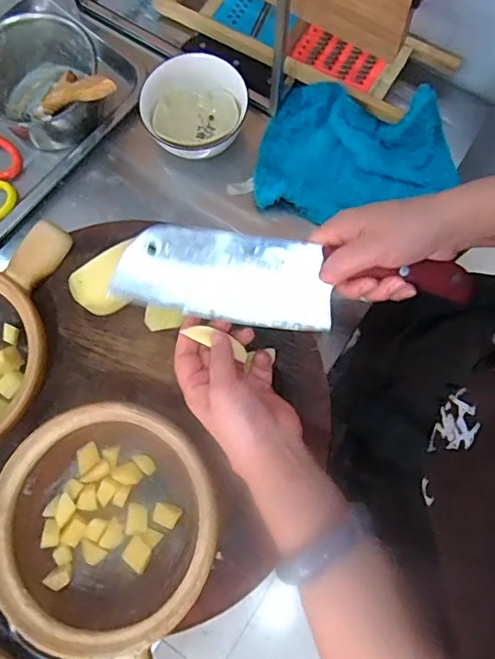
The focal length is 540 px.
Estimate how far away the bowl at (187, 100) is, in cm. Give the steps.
Edge pixels: (139, 106), (248, 106)
Physical size: about 11.7 cm
Size in the image = 248 - 139 = 109 px
Depth = focal length * physical size / size in the image = 540 * 11.7 / 109 = 58.0 cm
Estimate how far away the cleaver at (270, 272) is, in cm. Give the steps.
Edge pixels: (121, 255), (465, 302)
Physical size: about 27.7 cm
Size in the image = sqrt((465 - 121)^2 + (302 - 255)^2) = 347 px
Depth = focal length * physical size / size in the image = 540 * 27.7 / 347 = 43.1 cm
